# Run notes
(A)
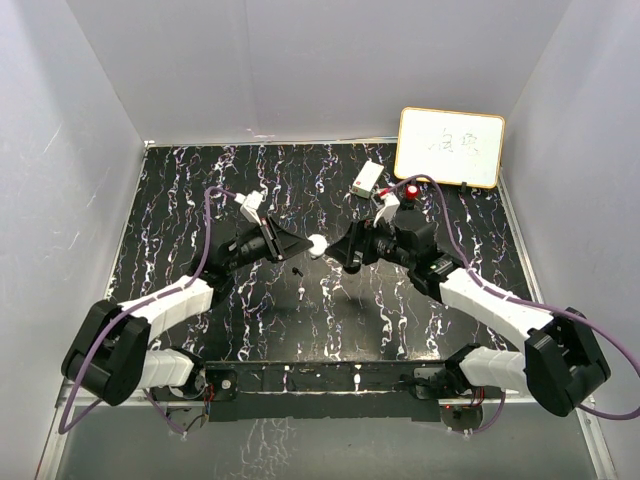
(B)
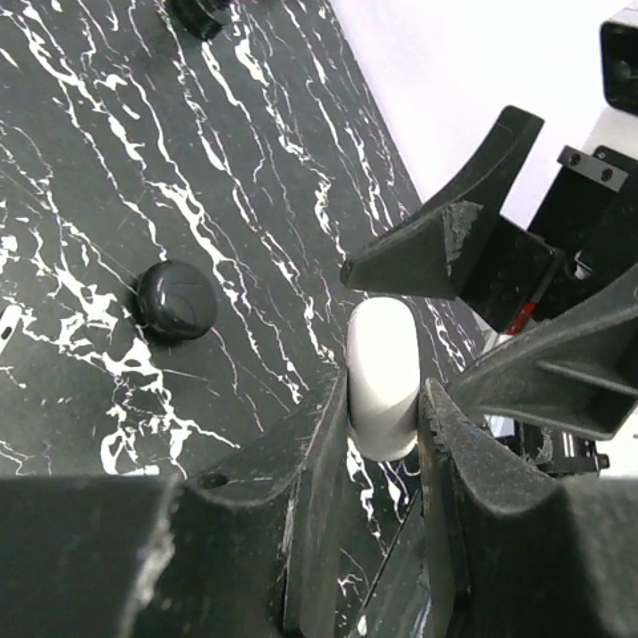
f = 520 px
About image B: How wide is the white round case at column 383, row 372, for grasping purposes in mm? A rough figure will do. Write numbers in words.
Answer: nineteen millimetres
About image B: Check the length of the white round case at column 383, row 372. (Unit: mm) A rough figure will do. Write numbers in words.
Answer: forty-seven millimetres
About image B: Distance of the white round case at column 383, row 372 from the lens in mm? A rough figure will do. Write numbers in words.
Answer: one hundred thirty-seven millimetres
